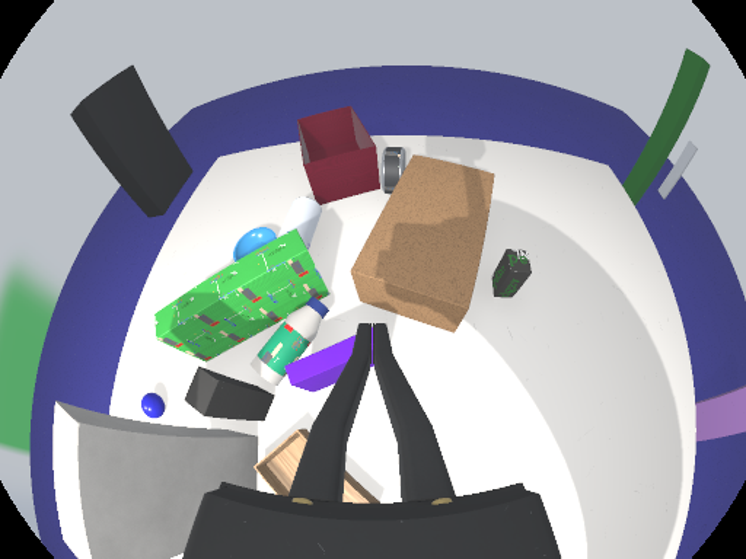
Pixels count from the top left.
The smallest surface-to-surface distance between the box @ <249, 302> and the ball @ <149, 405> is 11 cm.
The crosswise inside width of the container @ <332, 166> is 12 cm.
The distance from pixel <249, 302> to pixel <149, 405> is 25 cm.
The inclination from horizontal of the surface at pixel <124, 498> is 90 deg.
